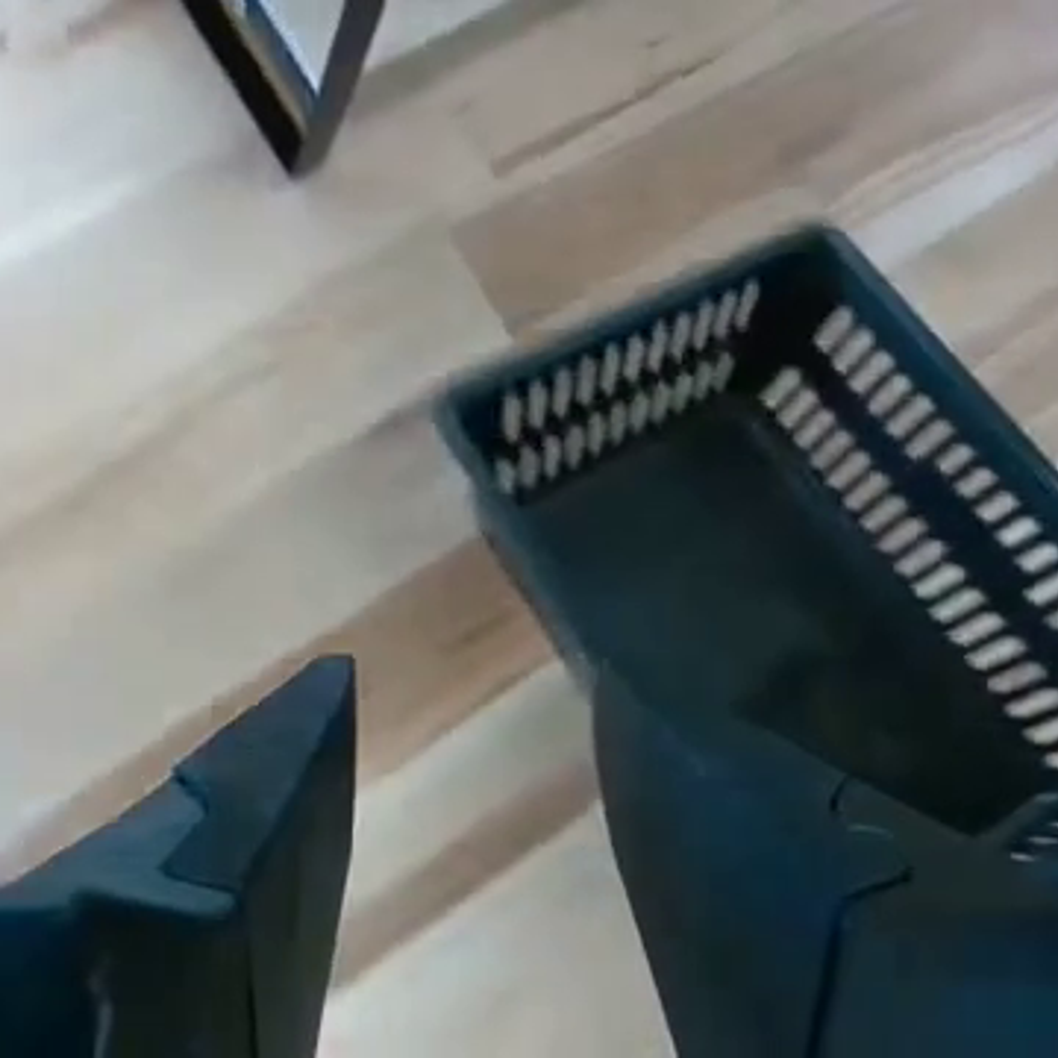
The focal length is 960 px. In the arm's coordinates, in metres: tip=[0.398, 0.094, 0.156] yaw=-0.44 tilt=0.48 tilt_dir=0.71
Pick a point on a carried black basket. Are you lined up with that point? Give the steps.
Carried black basket: at (906, 680)
Going straight down, the gripper lands at: (321, 656)
Gap right in the image ≈ 0.172 m
Gap up in the image ≈ -0.009 m
Image right, in the arm's axes = (cos(yaw), sin(yaw)) = (cos(-0.44), sin(-0.44)) = (0.905, -0.426)
Image up, in the arm's axes = (-sin(yaw), cos(yaw)) = (0.426, 0.905)
Move = gap right · image right + gap up · image up = 0.172 · (0.905, -0.426) + (-0.009) · (0.426, 0.905) = (0.152, -0.081) m
Target = tip + move = (0.398, 0.094) + (0.152, -0.081) = (0.550, 0.013) m
Distance to move = √(0.152² + (-0.081)²) = 0.172 m
Lined up (within 0.02 m)? 0.172 ≥ 0.02, so no
